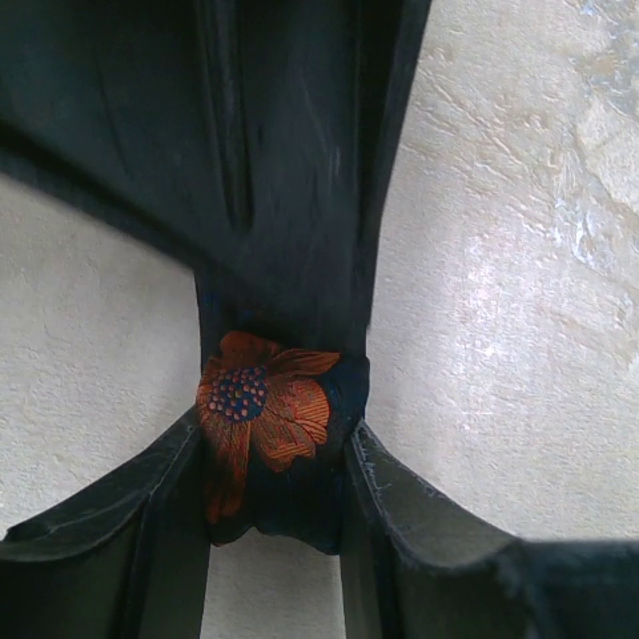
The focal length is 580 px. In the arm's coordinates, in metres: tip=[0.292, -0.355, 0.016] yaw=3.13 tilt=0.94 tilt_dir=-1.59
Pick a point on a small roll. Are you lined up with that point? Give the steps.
Small roll: at (281, 426)
Where the gripper would land if lowered vertically: (277, 416)
Offset right in the picture ≈ 0.002 m
Offset up in the picture ≈ -0.001 m
Picture right, in the arm's axes = (cos(yaw), sin(yaw)) = (cos(3.13), sin(3.13)) = (-1.000, 0.012)
Picture up, in the arm's axes = (-sin(yaw), cos(yaw)) = (-0.012, -1.000)
Move = offset right × picture right + offset up × picture up = 0.002 × (-1.000, 0.012) + (-0.001) × (-0.012, -1.000) = (-0.002, 0.001) m
Target = tip + move = (0.292, -0.355) + (-0.002, 0.001) = (0.290, -0.354) m
Distance to move = √((-0.002)² + 0.001²) = 0.002 m
Lined up (within 0.02 m)? 0.002 < 0.02, so yes
